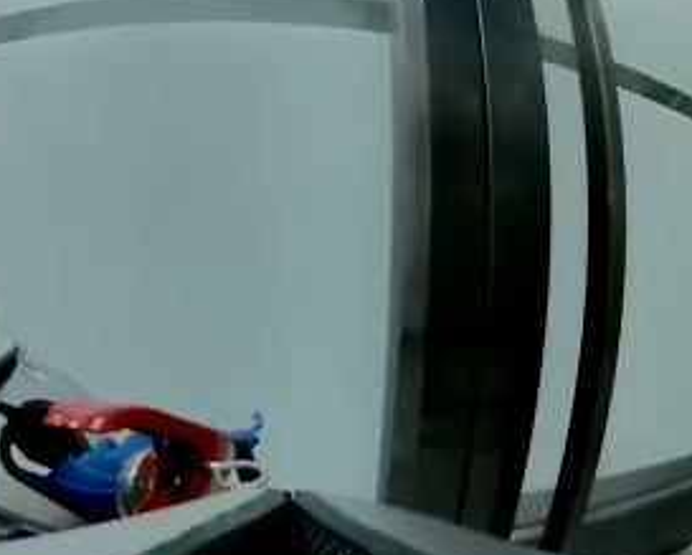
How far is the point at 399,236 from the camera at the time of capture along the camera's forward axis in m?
0.367

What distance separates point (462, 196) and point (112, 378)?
0.465m

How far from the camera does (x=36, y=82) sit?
35.7 cm

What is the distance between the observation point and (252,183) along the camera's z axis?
0.412 m

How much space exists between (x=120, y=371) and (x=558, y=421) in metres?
0.573

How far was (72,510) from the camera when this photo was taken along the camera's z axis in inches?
6.32

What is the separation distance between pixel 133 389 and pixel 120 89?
1.168ft

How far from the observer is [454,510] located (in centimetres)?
45.2

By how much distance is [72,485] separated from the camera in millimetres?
162

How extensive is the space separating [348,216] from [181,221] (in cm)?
18.8

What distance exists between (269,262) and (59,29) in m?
0.413

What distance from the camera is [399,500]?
36.4 cm

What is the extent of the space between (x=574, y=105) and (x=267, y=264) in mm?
478

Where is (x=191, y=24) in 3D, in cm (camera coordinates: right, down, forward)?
(-17.8, -31.2, 39.5)

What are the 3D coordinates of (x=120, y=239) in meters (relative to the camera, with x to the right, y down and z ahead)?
(-0.252, -0.046, 0.384)

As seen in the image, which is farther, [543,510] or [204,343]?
[543,510]

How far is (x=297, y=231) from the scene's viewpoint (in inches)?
16.60

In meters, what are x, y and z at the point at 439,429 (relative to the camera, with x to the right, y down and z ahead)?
(0.118, 0.184, 0.445)

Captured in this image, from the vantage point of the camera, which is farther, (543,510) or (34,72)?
(543,510)

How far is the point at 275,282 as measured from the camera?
0.417 meters
